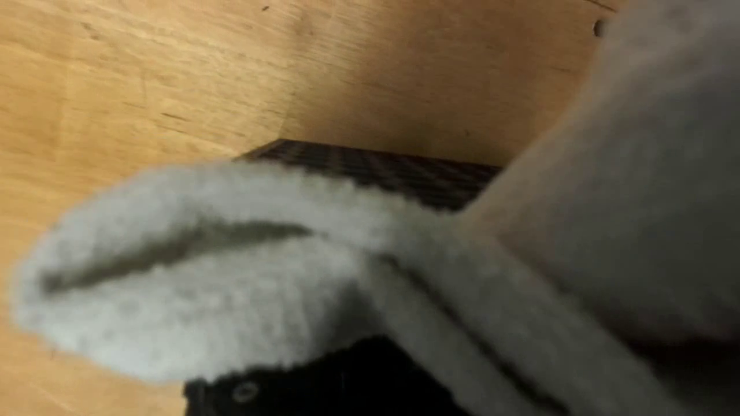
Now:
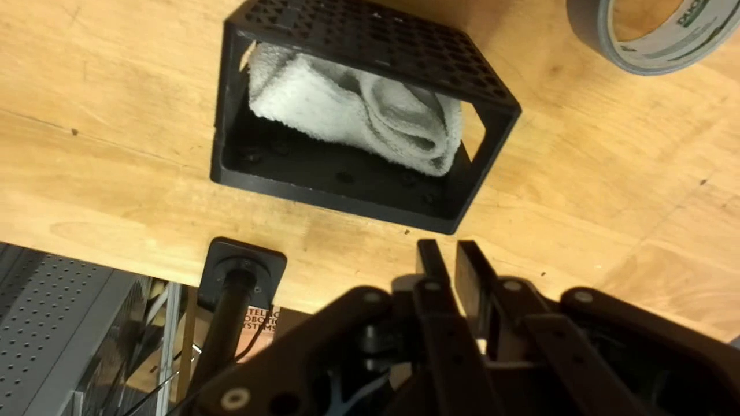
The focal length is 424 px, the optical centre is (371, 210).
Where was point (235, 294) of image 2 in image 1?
out of view
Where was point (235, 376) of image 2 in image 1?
on the gripper
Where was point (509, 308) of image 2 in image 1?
on the gripper
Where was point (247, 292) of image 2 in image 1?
out of view
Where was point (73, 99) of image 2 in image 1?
[33, 381]
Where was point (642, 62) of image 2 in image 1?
out of view
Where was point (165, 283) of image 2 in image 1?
out of view
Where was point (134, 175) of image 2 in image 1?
out of view
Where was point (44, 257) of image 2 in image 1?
out of view
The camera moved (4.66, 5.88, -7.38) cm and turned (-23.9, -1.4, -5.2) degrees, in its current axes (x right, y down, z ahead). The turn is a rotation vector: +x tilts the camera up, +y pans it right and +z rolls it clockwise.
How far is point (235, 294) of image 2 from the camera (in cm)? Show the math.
Match in image 1: out of view, so can't triangulate
Depth by eye ≈ 40.1 cm
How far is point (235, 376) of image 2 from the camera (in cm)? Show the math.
Match in image 1: it moves with the camera, so can't triangulate
Depth by eye ≈ 8.6 cm
